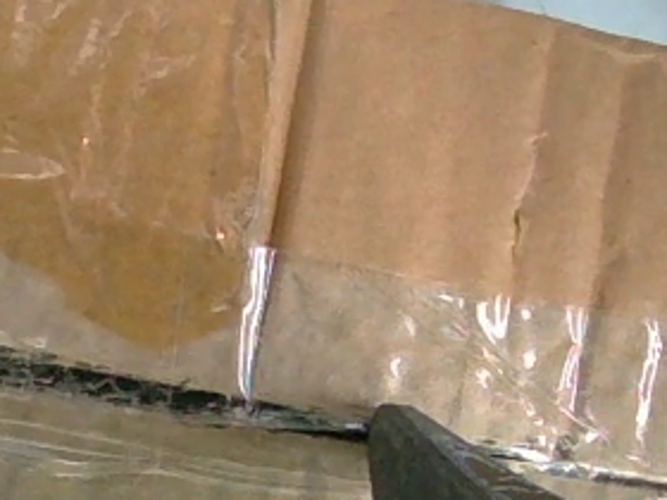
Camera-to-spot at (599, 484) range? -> Around 151 millimeters.
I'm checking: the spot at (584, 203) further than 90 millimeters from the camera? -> Yes.
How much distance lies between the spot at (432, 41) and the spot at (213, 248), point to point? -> They're about 46 millimeters apart.
